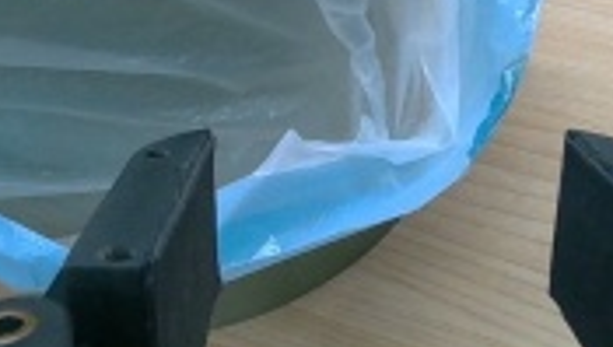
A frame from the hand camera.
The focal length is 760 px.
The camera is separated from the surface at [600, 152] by 9.6 cm.
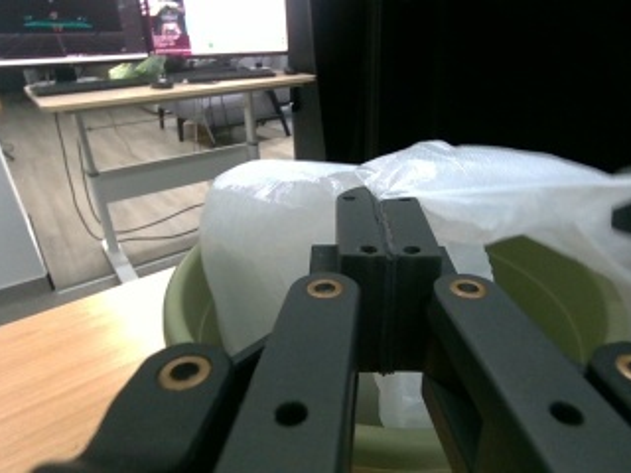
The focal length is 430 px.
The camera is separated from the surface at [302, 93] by 203.7 cm.
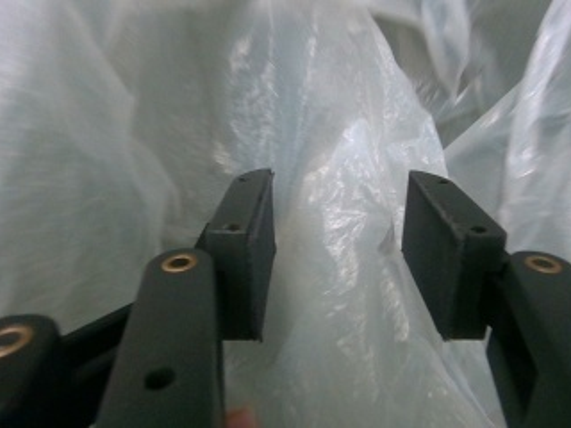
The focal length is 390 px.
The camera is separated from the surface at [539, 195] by 25.1 cm.
